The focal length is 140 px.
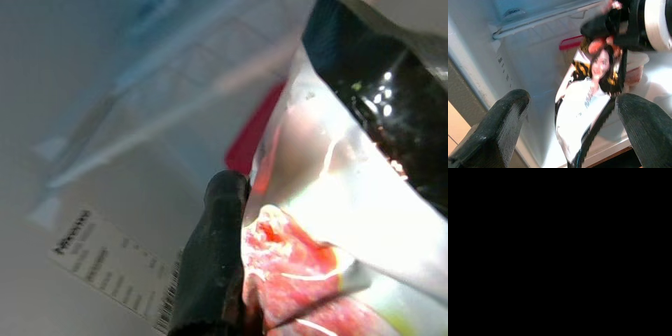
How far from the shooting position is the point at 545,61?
0.34 meters

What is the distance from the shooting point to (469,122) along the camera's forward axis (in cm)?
13.3

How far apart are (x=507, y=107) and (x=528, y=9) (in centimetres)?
41.0

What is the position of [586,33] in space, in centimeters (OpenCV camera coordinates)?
(3.2, -6.4, 17.6)

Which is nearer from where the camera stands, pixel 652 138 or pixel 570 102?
pixel 652 138

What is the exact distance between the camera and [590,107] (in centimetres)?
15.3

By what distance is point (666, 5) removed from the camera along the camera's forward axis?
0.11 meters

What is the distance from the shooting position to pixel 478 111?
131 mm

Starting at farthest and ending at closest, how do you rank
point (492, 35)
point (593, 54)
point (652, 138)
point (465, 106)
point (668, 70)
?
point (668, 70) > point (492, 35) > point (593, 54) > point (465, 106) > point (652, 138)

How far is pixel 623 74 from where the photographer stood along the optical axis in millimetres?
146

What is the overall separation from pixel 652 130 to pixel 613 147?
7.53 inches

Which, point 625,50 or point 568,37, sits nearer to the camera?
point 625,50

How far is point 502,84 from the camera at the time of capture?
17.4cm

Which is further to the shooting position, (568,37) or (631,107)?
(568,37)

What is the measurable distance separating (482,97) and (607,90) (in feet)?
0.40

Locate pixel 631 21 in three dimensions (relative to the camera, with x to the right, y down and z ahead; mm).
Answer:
(65, -58, 128)

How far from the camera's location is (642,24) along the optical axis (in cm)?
12.0

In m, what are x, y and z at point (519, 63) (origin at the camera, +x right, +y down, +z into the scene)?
(-0.095, -0.048, 0.329)

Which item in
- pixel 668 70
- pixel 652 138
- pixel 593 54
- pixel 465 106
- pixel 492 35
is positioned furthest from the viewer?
pixel 668 70

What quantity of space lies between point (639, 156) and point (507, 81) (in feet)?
0.61

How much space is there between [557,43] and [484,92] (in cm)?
23.9

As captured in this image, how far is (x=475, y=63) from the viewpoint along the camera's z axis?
0.12 m

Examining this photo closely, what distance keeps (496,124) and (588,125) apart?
4.15 inches
